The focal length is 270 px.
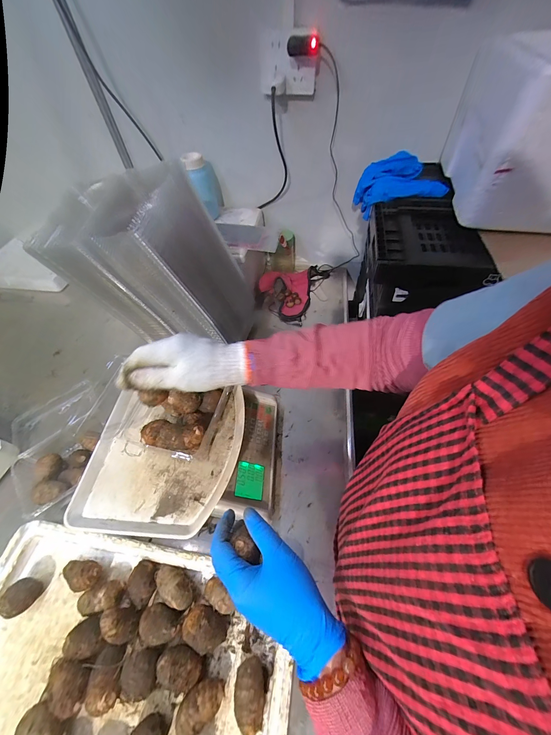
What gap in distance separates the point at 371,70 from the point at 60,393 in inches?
34.40

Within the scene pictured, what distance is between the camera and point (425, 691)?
0.536 ft

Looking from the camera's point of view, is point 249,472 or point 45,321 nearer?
point 249,472

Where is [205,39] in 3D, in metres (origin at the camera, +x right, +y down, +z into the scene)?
(-0.141, -0.658, 0.552)

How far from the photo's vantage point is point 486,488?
166 mm

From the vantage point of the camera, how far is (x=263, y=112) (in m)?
0.59

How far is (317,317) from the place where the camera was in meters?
0.79

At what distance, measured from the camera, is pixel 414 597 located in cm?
18.2

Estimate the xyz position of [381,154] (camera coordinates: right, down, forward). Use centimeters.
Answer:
(27.9, -55.9, 72.3)

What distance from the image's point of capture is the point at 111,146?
2.490 ft

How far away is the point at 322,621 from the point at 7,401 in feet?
2.77

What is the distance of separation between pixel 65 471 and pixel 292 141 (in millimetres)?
938

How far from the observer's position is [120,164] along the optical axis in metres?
0.79

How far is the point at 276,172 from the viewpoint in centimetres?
70.2

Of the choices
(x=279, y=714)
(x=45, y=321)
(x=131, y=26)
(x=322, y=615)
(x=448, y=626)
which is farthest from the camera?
(x=45, y=321)

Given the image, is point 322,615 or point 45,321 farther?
point 45,321

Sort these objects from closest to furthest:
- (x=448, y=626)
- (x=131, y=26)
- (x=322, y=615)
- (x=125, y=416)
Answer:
(x=448, y=626) → (x=322, y=615) → (x=125, y=416) → (x=131, y=26)

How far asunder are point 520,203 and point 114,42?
0.87m

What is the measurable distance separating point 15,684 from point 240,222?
949 mm

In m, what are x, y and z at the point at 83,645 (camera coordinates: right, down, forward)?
(-0.255, 0.369, 0.365)

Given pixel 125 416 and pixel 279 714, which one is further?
pixel 125 416

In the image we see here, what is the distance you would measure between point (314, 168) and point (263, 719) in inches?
41.93

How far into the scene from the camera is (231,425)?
1.547 feet
